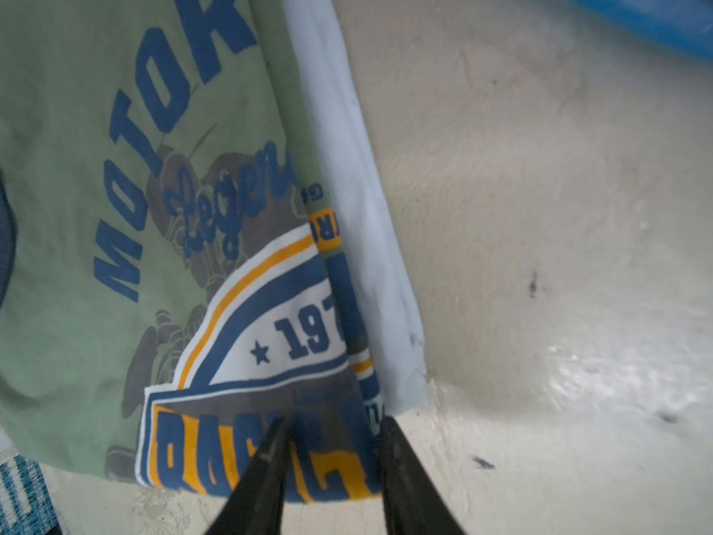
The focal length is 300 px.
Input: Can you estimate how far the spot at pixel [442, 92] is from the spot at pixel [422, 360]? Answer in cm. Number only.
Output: 8.7
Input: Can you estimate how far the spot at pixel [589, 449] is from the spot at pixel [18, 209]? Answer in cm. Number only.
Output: 29.3
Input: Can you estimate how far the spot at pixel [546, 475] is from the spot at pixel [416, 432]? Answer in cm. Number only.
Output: 4.4
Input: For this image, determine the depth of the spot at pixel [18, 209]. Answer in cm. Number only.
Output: 16.1
